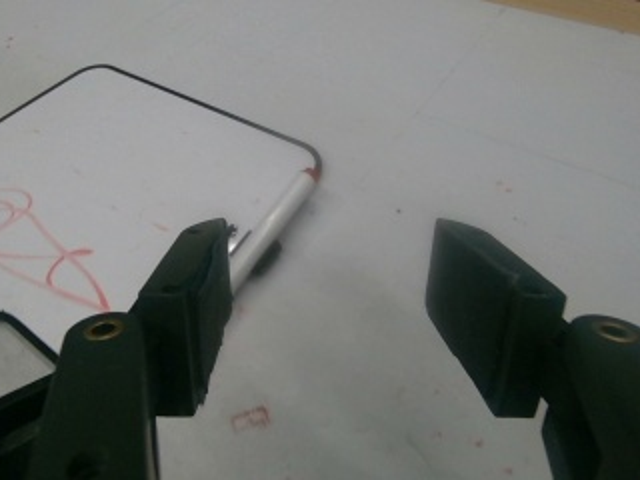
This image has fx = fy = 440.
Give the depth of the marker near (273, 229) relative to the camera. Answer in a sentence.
From the lens, the marker near (273, 229) is about 8.1 inches away.

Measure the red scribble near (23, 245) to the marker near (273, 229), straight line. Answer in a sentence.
The segment joining the red scribble near (23, 245) and the marker near (273, 229) has a length of 4.9 inches.

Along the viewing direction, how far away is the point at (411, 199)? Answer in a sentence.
The distance between the lens and the point at (411, 199) is 8.8 inches.

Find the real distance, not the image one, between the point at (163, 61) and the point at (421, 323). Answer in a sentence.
A straight line from the point at (163, 61) to the point at (421, 323) would be 10.2 inches long.

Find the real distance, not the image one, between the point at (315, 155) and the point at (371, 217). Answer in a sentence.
The point at (315, 155) and the point at (371, 217) are 2.0 inches apart.

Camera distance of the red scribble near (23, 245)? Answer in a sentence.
The estimated depth of the red scribble near (23, 245) from the camera is 8.1 inches.

